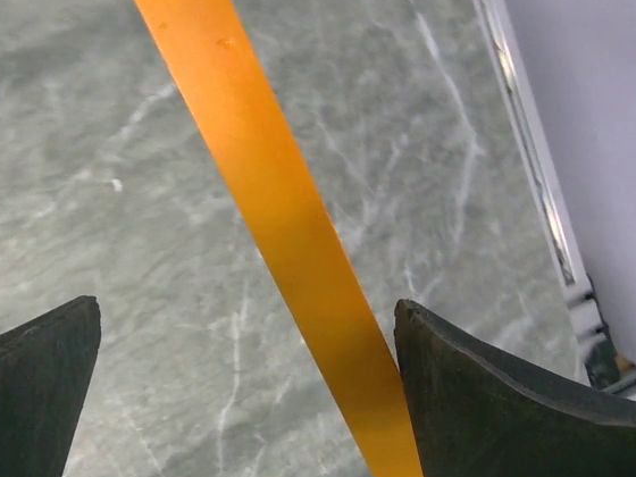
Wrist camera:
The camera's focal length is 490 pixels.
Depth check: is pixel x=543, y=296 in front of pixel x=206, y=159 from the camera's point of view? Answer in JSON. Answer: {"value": false}
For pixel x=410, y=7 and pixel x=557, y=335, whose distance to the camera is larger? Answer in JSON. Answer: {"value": "pixel x=557, y=335"}
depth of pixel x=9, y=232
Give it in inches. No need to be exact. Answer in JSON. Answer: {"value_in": 11}
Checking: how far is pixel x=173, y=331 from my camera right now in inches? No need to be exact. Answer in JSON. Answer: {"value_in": 12}
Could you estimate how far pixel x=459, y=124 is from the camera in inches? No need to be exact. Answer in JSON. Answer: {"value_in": 14}
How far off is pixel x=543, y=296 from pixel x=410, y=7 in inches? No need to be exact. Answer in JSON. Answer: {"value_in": 9}
